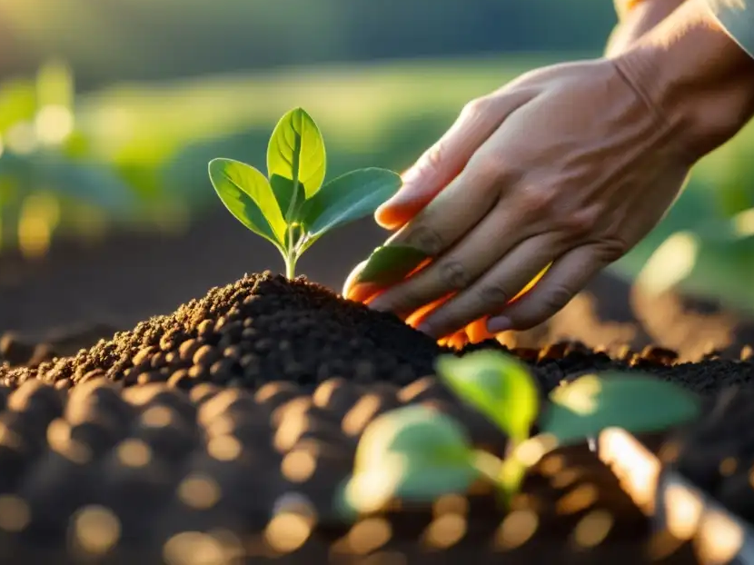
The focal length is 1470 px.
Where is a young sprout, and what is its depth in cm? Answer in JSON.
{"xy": [510, 406], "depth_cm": 54.3}
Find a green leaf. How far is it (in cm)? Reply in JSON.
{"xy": [618, 405], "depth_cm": 53.8}
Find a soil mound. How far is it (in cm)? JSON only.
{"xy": [251, 342], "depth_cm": 67.8}
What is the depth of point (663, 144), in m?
0.82
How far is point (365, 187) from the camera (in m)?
0.74
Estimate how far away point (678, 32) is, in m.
0.81
